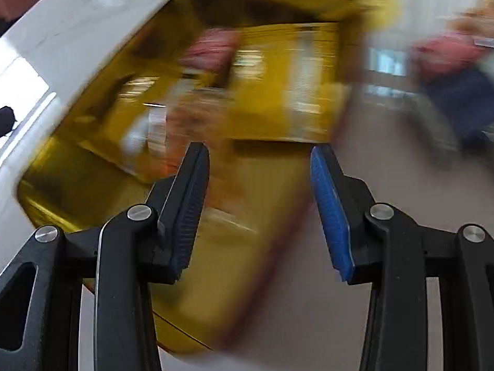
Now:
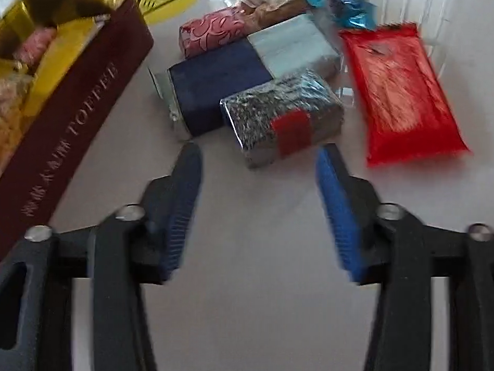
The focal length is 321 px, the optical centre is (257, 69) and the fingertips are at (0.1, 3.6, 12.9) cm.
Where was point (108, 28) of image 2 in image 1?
[340, 41]
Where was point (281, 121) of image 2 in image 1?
out of view
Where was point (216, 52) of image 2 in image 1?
[457, 77]
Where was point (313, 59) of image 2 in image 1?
out of view
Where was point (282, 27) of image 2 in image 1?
out of view
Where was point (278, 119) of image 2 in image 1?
out of view
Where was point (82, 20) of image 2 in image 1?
[278, 26]
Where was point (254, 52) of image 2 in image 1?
[486, 80]
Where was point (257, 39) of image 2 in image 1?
[489, 67]
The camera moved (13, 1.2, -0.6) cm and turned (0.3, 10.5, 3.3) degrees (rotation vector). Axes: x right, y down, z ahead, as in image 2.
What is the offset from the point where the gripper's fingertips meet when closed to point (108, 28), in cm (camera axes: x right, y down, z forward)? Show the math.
In image 1: (340, 41)
Lens distortion: too large to triangulate
Estimated depth ~ 20.4 cm
Right of the camera ~ -10.3 cm
Down from the camera ~ -2.8 cm
Offset = (right, down, depth) - fingertips = (-10.3, -2.8, 20.4) - (0.1, 3.6, 12.9) = (-10.4, -6.4, 7.5) cm
Between the fingers? no
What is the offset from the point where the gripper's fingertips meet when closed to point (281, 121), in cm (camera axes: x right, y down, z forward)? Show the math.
In image 1: out of view, so can't triangulate
Estimated depth ~ 16.1 cm
Right of the camera = (x - centre x) * depth / focal length = (281 - 257) * 16.1 / 321 = 1.2 cm
Down from the camera = (y - centre y) * depth / focal length = (121 - 69) * 16.1 / 321 = 2.6 cm
Offset = (right, down, depth) - fingertips = (1.2, 2.6, 16.1) - (0.1, 3.6, 12.9) = (1.1, -1.0, 3.2) cm
Between the fingers? no
